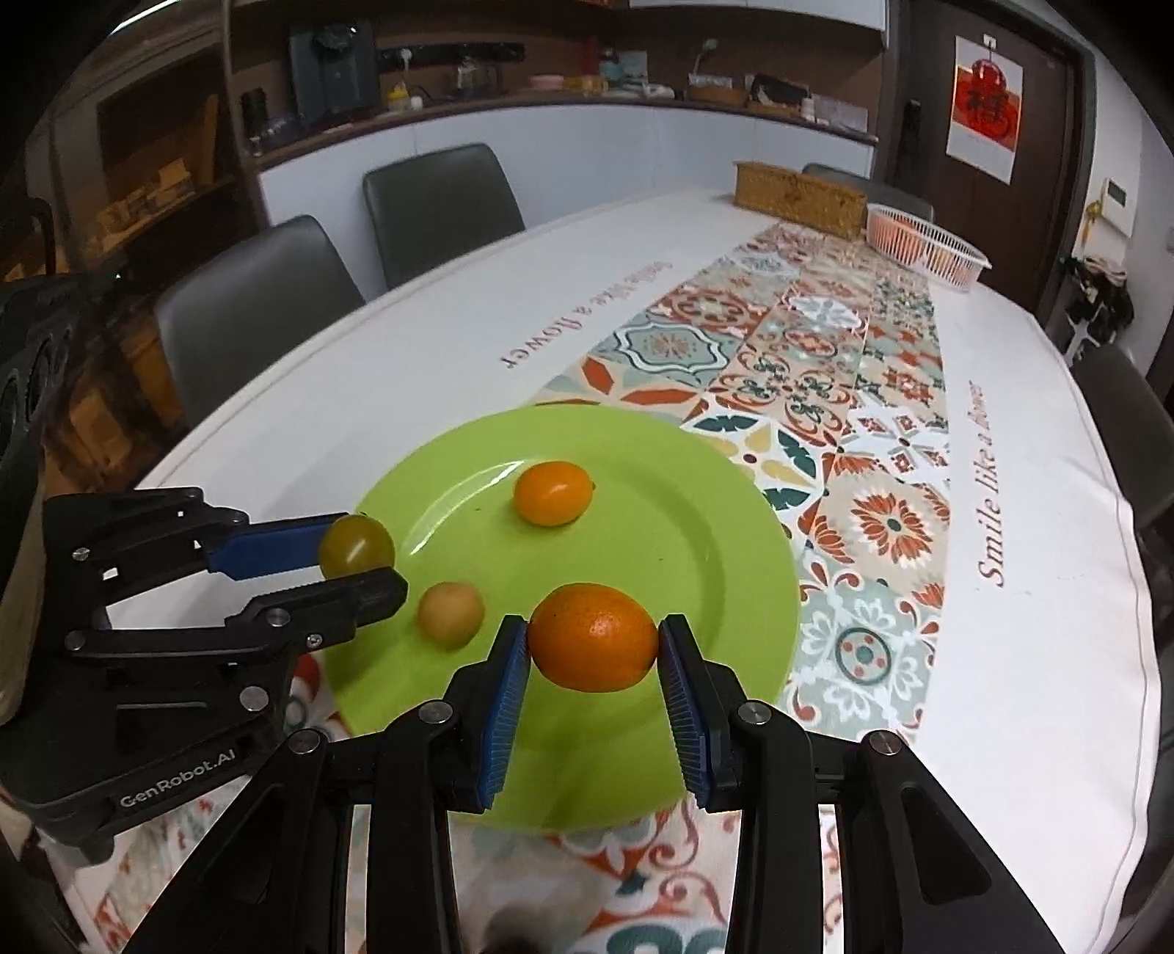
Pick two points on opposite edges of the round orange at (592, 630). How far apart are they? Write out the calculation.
True size ≈ 2.8 cm
Endpoints: (592, 583), (592, 691)
Size in pixels = 691 − 583 = 108 px
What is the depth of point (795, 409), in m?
0.292
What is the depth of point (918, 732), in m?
0.150
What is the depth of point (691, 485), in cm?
22.9
